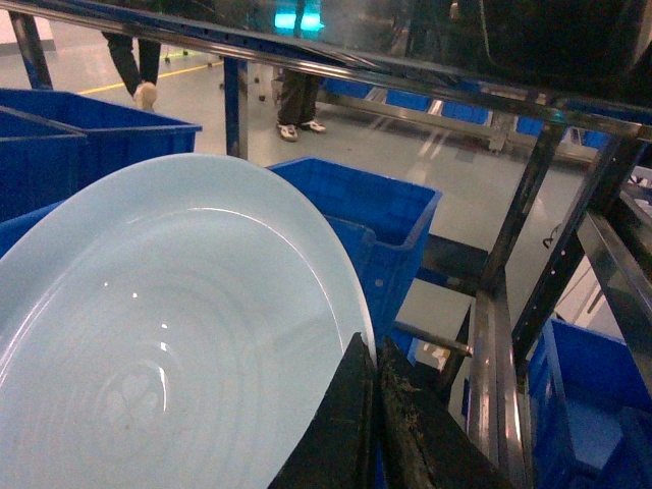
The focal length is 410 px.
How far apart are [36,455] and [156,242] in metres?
0.082

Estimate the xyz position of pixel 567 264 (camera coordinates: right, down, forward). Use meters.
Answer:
(0.471, 0.020, 0.811)

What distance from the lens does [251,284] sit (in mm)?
141

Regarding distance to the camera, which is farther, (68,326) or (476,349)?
(476,349)

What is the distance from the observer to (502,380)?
0.613 metres

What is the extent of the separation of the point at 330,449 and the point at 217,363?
0.262 ft

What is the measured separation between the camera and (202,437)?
12.3 centimetres

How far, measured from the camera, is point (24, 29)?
1.072 meters

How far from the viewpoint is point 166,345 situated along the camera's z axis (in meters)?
0.146

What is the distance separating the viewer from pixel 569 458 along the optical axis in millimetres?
681

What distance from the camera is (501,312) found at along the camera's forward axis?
2.600 feet

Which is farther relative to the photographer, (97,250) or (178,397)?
(97,250)

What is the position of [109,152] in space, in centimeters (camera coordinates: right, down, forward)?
(-45.7, -21.0, 83.5)

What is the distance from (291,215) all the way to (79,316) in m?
0.101

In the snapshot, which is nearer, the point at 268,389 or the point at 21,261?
the point at 268,389

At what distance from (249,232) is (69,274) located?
0.272ft

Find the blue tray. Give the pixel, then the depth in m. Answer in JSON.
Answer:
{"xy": [395, 275], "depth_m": 0.559}

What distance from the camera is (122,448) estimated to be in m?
0.131
